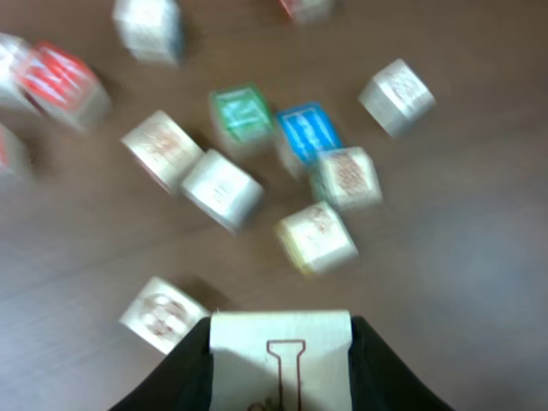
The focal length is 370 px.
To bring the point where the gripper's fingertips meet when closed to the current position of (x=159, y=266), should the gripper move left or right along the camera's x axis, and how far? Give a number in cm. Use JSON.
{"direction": "left", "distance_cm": 7.3}

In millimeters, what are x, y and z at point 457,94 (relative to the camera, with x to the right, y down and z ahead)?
(147, -89, 292)

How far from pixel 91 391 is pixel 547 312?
30.2 cm

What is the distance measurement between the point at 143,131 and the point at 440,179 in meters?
0.214

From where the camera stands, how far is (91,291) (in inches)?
8.79

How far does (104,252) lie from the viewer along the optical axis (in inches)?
9.04

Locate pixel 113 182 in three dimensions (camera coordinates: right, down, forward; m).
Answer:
(-0.103, -0.015, 0.241)

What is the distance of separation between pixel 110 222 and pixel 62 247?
3.1cm

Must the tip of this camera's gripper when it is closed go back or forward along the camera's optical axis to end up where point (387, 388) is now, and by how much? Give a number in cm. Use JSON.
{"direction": "back", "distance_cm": 3.5}

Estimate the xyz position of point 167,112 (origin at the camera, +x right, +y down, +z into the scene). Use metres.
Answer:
(-0.073, -0.064, 0.257)

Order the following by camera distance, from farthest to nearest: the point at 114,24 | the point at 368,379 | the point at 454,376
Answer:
the point at 114,24 > the point at 454,376 > the point at 368,379

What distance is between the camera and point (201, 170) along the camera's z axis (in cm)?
22.3

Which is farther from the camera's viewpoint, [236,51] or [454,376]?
[236,51]

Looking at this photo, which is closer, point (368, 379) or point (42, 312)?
point (368, 379)

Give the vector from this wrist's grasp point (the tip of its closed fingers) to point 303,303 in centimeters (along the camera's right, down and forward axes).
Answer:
(1.7, 2.8, 14.1)

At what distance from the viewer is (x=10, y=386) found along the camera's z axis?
0.677ft

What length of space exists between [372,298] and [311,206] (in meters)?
0.074

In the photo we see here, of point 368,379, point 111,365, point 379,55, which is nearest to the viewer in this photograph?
point 368,379

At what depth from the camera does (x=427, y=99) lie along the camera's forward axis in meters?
0.251

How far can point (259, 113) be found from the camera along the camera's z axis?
23.2 centimetres

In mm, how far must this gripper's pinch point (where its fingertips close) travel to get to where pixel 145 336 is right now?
124

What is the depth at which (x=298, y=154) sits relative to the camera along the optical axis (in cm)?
22.9

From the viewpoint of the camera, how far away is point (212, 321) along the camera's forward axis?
3.44 inches

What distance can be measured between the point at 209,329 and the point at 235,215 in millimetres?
133

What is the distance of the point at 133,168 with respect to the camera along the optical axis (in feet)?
0.802

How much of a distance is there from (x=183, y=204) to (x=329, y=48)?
0.541 ft
